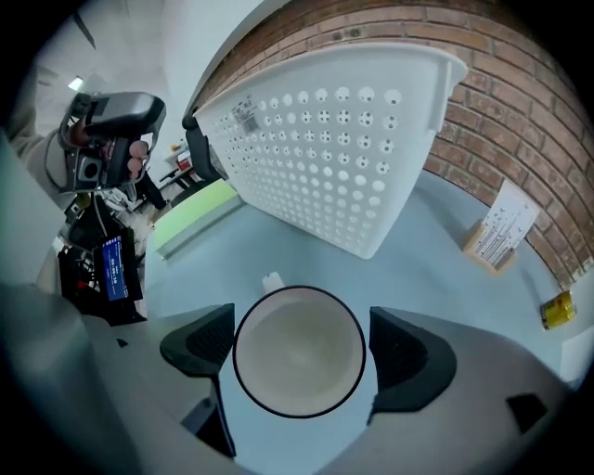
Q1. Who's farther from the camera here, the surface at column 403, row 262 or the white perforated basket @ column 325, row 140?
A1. The surface at column 403, row 262 is further away.

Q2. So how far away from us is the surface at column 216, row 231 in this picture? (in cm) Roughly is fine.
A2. Somewhere near 27cm.

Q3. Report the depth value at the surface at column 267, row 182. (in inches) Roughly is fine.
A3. Its depth is about 8in.

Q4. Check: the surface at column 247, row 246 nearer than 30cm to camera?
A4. yes

